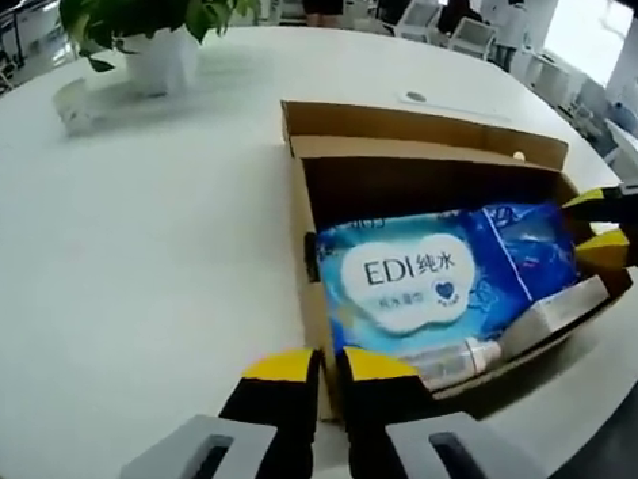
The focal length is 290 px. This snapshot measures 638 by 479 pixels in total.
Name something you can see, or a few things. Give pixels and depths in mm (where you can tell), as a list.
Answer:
- tube (463,354): 151 mm
- potted plant (159,3)
- white round table (91,253): 219 mm

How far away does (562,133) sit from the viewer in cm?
55.1

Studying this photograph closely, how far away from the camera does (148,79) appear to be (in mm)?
378

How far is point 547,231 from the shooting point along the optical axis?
220mm

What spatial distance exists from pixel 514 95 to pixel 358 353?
93.2cm

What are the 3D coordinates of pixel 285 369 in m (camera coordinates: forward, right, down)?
(0.092, -0.012, 0.045)

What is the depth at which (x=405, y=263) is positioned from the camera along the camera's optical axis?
8.24 inches

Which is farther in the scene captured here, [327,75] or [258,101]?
[327,75]

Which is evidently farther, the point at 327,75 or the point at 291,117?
the point at 327,75

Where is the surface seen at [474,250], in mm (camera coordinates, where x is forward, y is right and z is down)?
(218, 132, 11)

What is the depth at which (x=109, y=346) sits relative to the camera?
173 mm

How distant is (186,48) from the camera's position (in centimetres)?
37.0

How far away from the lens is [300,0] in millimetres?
2112

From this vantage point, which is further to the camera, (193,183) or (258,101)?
(258,101)

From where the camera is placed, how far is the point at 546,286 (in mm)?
200

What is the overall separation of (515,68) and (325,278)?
438.4 cm

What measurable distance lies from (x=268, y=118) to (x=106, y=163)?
0.792ft

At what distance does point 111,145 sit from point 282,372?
410 millimetres
